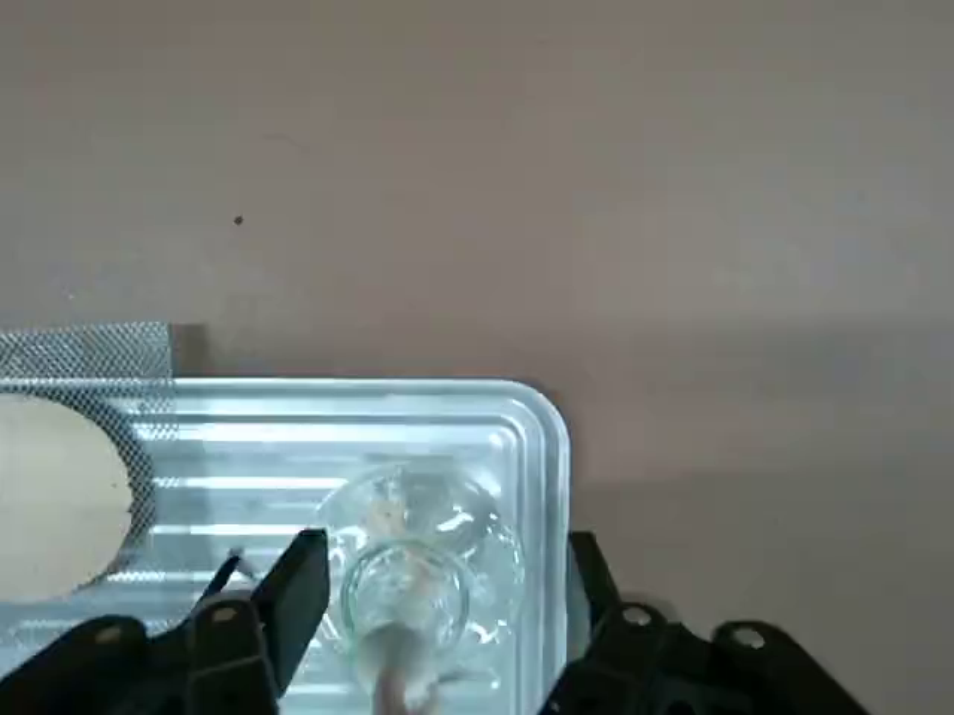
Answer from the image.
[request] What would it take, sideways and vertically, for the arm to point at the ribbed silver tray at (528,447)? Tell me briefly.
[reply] Jog 2.7 centimeters to the right and 0.7 centimeters up.
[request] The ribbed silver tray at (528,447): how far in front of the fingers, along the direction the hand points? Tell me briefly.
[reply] Something like 8.1 centimeters.
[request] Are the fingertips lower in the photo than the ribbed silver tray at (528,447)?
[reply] Yes.
